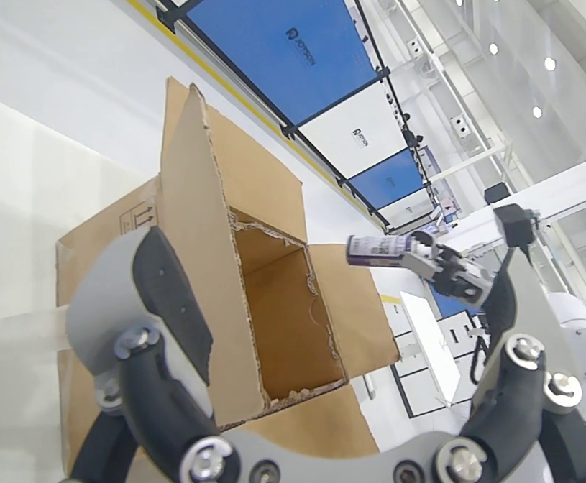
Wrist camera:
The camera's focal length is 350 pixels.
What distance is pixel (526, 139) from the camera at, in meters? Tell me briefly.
Roughly 5.43 m.
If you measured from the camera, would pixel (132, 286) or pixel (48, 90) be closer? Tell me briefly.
Pixel (132, 286) is closest.
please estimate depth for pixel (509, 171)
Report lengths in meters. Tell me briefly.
About 5.57 m from the camera.
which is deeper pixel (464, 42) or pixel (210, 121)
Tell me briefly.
The more distant is pixel (464, 42).
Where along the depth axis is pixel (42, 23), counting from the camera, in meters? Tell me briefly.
I'd say 1.31 m.
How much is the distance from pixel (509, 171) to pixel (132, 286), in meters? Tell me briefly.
Best guess: 6.80 m.
